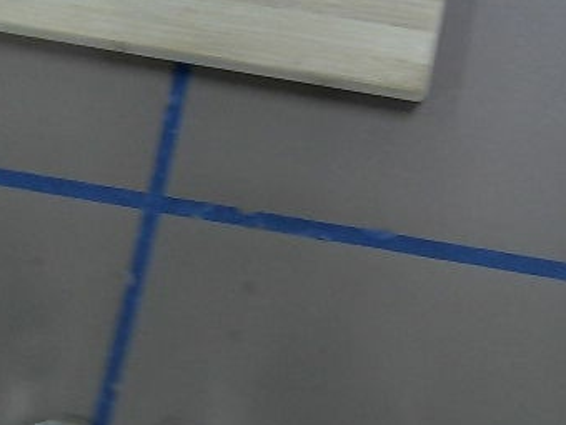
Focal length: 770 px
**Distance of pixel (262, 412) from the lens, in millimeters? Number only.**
424

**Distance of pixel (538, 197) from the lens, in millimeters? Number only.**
416

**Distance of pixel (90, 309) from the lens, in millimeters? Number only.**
448

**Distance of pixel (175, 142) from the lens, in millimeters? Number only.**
455

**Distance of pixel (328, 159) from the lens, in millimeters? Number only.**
439

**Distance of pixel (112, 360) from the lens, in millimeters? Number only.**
442

